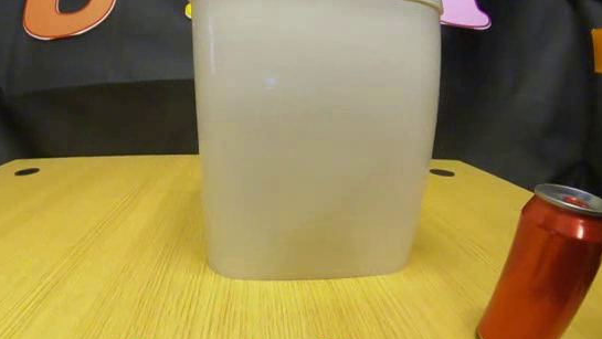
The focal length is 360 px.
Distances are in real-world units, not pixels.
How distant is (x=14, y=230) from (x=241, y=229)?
280mm

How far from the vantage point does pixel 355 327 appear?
21.7cm

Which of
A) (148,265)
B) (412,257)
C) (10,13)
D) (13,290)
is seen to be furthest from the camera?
(10,13)

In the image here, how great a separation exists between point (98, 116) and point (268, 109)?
0.623 meters

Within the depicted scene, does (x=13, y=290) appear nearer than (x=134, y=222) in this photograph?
Yes

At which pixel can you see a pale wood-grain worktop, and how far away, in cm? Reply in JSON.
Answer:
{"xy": [1, 268], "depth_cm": 22.0}

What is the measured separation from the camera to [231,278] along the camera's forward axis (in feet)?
0.883

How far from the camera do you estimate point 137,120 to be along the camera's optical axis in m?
0.698

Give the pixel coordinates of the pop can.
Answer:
(545, 274)

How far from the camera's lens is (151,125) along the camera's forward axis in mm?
705

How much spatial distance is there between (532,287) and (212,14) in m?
0.271

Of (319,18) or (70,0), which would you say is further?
(70,0)

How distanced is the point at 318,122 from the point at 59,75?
720 millimetres

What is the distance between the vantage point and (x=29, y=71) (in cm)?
62.7

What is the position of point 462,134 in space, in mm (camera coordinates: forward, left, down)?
(817, -405, -109)

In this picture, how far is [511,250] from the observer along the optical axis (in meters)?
0.186

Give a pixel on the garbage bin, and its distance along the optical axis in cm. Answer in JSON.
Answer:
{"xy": [317, 125], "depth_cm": 24.0}

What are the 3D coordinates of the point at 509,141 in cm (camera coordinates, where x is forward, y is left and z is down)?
(76.7, -52.1, -9.3)

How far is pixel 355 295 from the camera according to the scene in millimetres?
257

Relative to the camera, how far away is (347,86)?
9.26 inches
